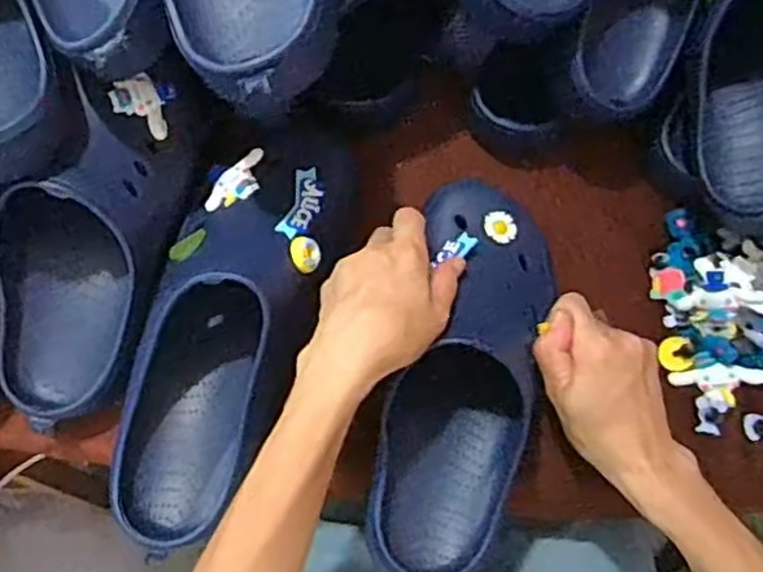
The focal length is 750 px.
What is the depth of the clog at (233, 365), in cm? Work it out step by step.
Edge pixels: (314, 129), (142, 545)
Real size ~ 29.7 cm
Size in pixels = sqrt((314 - 142)**2 + (545 - 129)**2) = 450 px
Depth = focal length * real size / size in pixels = 750 * 29.7 / 450 = 49.5 cm
